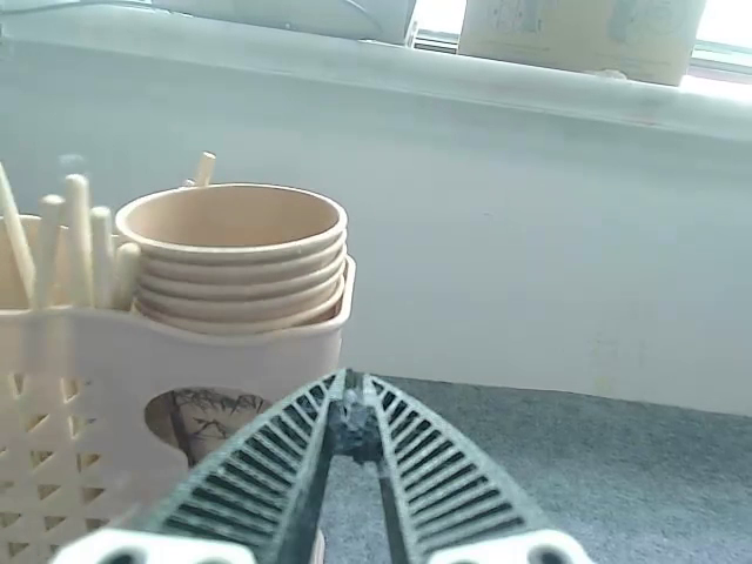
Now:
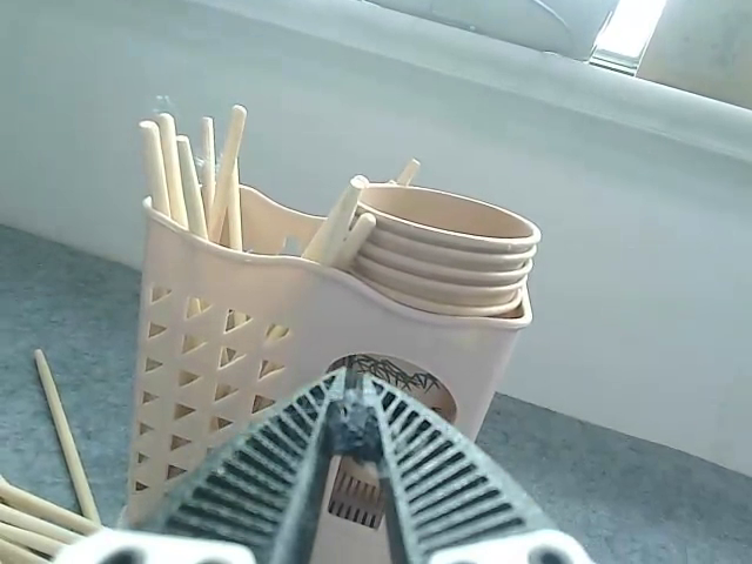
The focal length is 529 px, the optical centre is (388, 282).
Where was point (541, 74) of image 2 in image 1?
[362, 62]
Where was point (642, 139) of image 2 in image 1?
[470, 110]
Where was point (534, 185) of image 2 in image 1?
[382, 171]
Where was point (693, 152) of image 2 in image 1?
[518, 115]
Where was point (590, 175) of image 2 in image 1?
[431, 153]
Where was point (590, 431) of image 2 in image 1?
[483, 393]
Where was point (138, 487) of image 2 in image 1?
out of view
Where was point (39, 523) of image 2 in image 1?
out of view
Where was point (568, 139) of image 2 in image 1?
[403, 121]
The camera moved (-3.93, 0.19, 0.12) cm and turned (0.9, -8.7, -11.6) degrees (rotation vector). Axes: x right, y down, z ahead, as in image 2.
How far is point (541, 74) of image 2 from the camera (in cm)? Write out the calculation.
Match in image 1: (362, 62)
Lens distortion: small
Without the rotation = (362, 62) rotated by (-0.9, 8.7, 11.6) degrees = (486, 77)
Shift in x = 486 - 541 = -55 px
Pixels from centre = 486 - 388 = 98 px
Depth = (focal length * move right - pixels from centre * move ahead) / shift = (529 * (-3.93) - 98 * 0.12) / (-55) = (-2078.97 - 11.76) / (-55) = -2090.73 / (-55) = 38.0 cm
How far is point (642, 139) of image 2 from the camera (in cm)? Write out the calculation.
Match in image 1: (470, 110)
Lens distortion: small
Without the rotation = (470, 110) rotated by (-0.9, 8.7, 11.6) degrees = (588, 141)
Shift in x = 588 - 642 = -54 px
Pixels from centre = 588 - 388 = 200 px
Depth = (focal length * move right - pixels from centre * move ahead) / shift = (529 * (-3.93) - 200 * 0.12) / (-54) = (-2078.97 - 24) / (-54) = -2102.97 / (-54) = 38.9 cm
